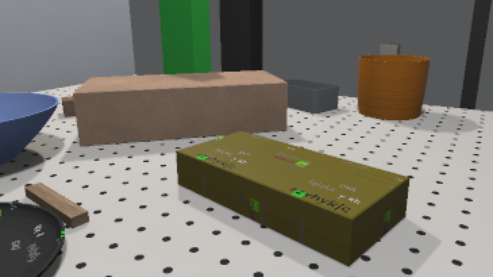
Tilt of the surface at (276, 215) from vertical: 0 degrees
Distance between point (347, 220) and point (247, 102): 26.8 centimetres
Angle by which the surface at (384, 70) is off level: 89 degrees
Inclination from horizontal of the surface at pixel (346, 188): 0 degrees
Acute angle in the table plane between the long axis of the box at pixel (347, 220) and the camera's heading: 45 degrees
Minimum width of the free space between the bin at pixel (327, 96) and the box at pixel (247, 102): 4.1 centimetres
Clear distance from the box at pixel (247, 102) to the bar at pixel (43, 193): 11.6 centimetres
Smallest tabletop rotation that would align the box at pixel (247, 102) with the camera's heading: 78 degrees
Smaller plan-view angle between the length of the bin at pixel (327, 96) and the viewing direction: 38 degrees
